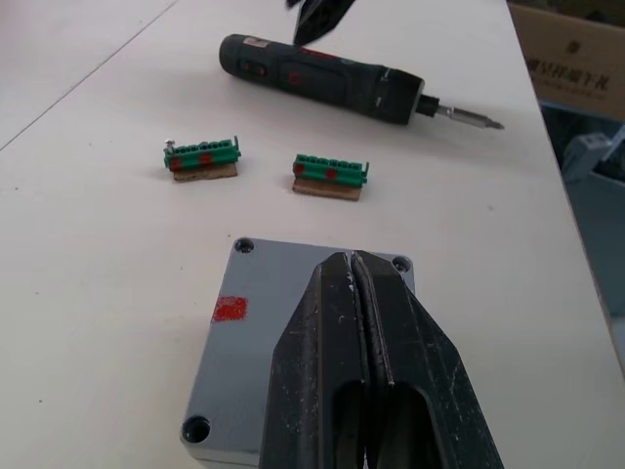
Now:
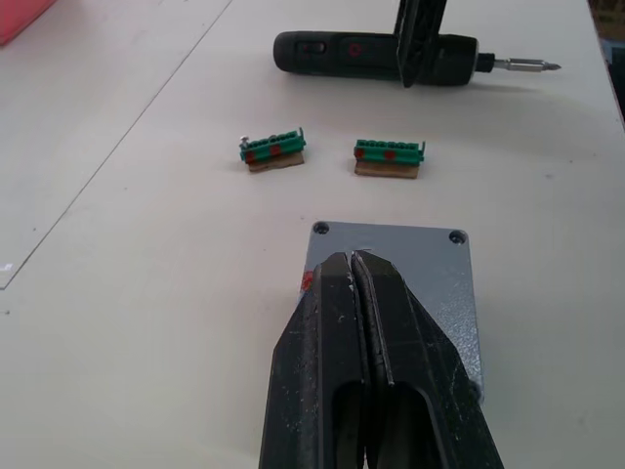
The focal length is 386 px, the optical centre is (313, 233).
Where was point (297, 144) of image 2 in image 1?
[231, 154]
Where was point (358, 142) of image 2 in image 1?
[298, 157]
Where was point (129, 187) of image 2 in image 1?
[23, 186]
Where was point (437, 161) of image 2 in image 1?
[378, 185]
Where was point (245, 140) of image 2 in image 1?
[171, 144]
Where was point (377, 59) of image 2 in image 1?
[323, 74]
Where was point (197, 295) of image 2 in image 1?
[92, 321]
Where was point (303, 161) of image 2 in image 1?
[236, 174]
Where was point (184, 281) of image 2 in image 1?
[76, 303]
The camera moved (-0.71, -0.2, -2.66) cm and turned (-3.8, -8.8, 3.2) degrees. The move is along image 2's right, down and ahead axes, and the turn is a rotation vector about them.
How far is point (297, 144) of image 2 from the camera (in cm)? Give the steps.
In image 1: (231, 154)
Lens distortion: small
Without the rotation = (231, 154) rotated by (3.8, 8.8, -3.2) degrees = (286, 132)
Shift in y = 132 − 144 = -12 px
Pixels from centre = 132 − 233 = -101 px
Depth = (focal length × move down − pixels from centre × move ahead) ÷ shift = (386 × (-0.2) − (-101) × (-2.66)) ÷ (-12) = (-77.2 − 268.66) ÷ (-12) = -345.86 ÷ (-12) = 28.8 cm
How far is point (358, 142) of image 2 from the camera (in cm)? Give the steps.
In image 1: (298, 157)
Lens distortion: small
Without the rotation = (298, 157) rotated by (3.8, 8.8, -3.2) degrees = (353, 129)
Shift in y = 129 − 142 = -13 px
Pixels from centre = 129 − 233 = -104 px
Depth = (focal length × move down − pixels from centre × move ahead) ÷ shift = (386 × (-0.2) − (-104) × (-2.66)) ÷ (-13) = (-77.2 − 276.64) ÷ (-13) = -353.84 ÷ (-13) = 27.2 cm
